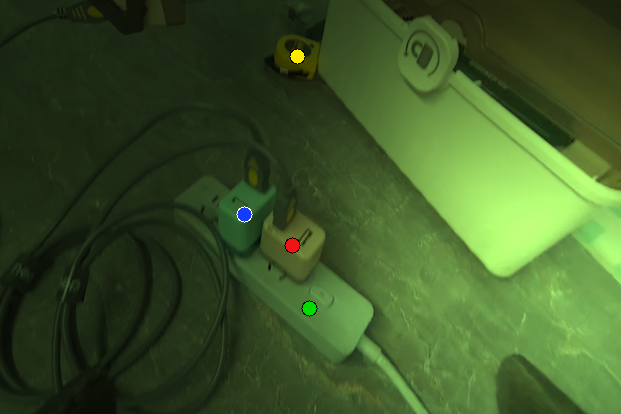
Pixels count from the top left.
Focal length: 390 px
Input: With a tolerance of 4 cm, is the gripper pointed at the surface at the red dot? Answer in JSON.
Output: {"value": false}
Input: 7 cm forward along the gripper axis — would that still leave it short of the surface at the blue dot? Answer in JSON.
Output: {"value": true}
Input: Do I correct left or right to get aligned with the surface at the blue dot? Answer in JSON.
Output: {"value": "left"}
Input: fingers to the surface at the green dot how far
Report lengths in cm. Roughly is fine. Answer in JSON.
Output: {"value_cm": 19}
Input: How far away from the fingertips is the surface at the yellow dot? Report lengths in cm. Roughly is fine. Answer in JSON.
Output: {"value_cm": 42}
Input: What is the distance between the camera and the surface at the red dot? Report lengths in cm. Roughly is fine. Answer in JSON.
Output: {"value_cm": 26}
